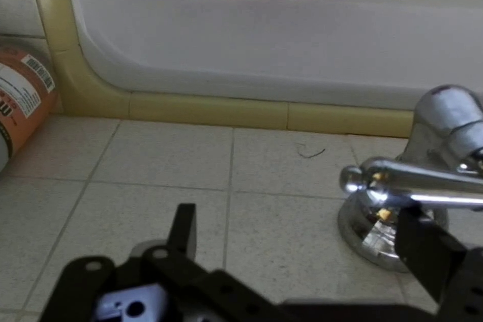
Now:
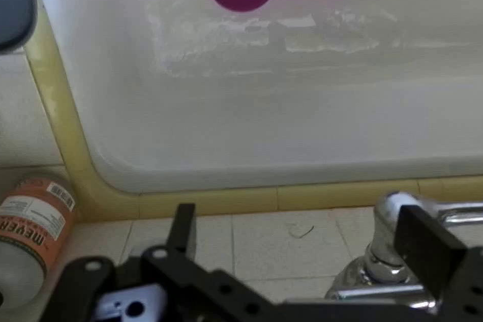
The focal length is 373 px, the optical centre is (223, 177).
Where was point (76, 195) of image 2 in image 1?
[57, 78]
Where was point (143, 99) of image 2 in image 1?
out of view
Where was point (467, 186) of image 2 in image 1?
out of view
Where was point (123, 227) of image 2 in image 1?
[108, 125]
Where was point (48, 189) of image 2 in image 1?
[23, 60]
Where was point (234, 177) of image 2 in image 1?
[241, 86]
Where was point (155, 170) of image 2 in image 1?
[152, 66]
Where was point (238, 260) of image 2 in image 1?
[237, 171]
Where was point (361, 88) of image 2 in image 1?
[396, 10]
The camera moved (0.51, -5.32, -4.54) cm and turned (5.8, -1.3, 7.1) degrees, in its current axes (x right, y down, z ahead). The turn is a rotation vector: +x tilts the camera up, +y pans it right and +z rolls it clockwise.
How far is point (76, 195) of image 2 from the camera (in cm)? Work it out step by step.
Match in image 1: (57, 78)
Lens distortion: small
Corrected for the turn = (57, 78) rotated by (-5.8, 1.3, -7.1) degrees = (62, 138)
Disparity in y = 138 - 195 = -57 px
Pixels from centre = 138 - 177 = -39 px
Depth = (focal length × move down - pixels from centre × move ahead) / disparity = (373 × (-5.32) - (-39) × (-4.54)) / (-57) = (-1984.36 - 177.06) / (-57) = -2161.42 / (-57) = 37.9 cm
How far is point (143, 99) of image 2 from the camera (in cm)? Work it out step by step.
Match in image 1: out of view, so can't triangulate
Estimated depth ≈ 46.8 cm
